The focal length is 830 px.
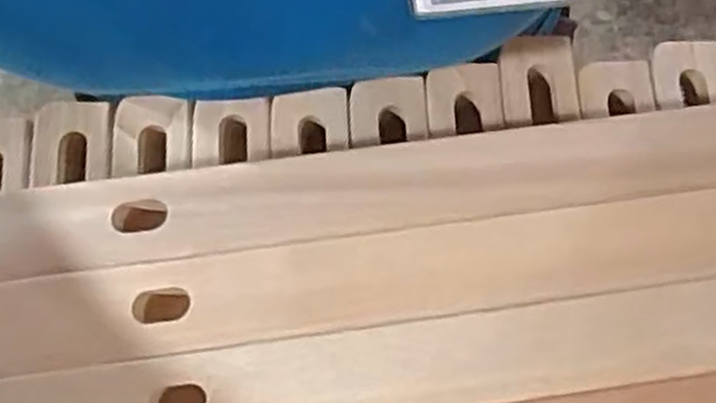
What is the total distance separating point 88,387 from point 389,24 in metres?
0.166

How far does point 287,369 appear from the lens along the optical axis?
1.007 feet

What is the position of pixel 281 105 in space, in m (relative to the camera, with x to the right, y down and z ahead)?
(-0.033, -0.043, 0.374)

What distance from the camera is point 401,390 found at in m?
0.300

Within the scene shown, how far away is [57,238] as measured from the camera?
1.081 feet

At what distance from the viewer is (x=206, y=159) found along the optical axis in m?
0.372

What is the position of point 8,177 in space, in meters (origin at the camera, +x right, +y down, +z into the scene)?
(-0.145, -0.011, 0.377)

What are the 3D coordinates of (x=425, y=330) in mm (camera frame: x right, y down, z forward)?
(25, 46, 305)

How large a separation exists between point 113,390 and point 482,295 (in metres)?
0.133

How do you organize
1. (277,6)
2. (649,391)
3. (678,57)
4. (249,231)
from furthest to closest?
(678,57) > (249,231) > (649,391) > (277,6)

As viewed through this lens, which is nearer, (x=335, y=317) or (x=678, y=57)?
(x=335, y=317)

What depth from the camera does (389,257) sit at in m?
0.315

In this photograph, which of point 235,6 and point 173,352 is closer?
point 235,6

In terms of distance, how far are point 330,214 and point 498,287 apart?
71mm

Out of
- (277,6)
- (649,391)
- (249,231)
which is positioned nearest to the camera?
(277,6)

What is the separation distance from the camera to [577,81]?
36.4 cm

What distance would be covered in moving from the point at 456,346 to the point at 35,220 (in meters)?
0.164

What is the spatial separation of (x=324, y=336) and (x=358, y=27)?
0.375ft

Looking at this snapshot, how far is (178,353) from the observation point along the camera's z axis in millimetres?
312

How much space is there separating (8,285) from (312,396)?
0.118 metres

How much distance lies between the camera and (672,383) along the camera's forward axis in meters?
0.290

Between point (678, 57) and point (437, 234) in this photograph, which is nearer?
point (437, 234)

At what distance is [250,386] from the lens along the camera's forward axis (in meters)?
0.307
